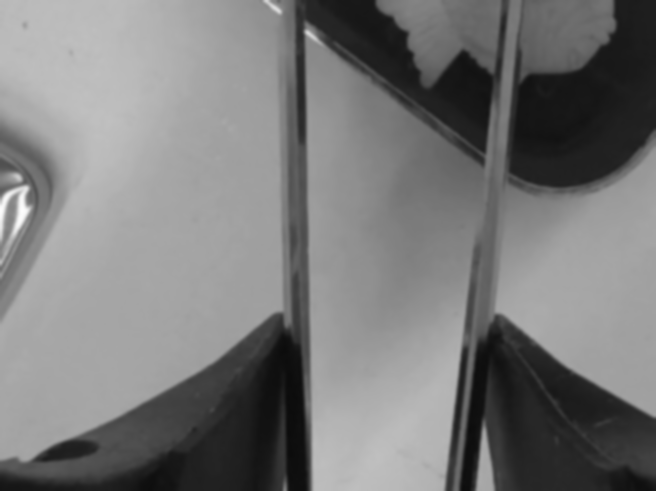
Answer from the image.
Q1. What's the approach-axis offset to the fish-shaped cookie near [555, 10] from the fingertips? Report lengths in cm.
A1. 7.8

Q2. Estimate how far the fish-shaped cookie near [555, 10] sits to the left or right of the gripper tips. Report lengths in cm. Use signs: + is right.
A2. 4.4

